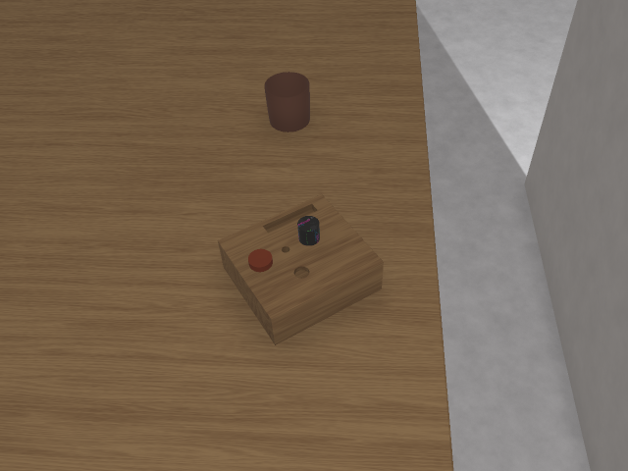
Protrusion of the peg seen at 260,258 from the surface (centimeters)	0.8 cm
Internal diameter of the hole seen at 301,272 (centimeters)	1.7 cm
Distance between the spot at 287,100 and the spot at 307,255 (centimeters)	28.5 cm
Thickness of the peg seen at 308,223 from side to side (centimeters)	2.4 cm
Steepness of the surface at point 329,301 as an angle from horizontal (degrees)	90 degrees
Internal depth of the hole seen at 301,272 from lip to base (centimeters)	0.6 cm
